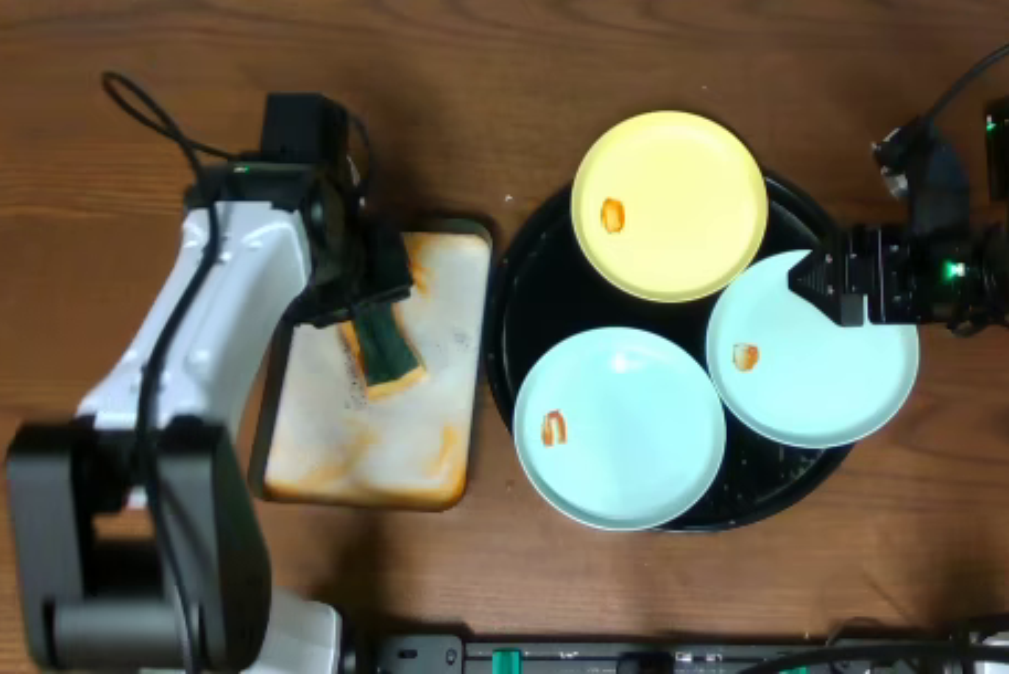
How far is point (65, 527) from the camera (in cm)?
43.5
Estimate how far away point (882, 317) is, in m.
0.636
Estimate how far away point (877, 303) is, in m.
0.638
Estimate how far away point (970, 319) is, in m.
0.674
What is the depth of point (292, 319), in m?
0.779
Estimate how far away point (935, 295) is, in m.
0.633
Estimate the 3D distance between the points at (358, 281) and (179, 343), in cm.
26.7
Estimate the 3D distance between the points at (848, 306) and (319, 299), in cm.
39.7
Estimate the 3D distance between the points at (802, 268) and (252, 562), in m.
0.416
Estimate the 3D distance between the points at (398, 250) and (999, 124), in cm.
43.6
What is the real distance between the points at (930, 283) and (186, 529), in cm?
44.9
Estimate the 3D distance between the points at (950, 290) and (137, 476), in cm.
46.7
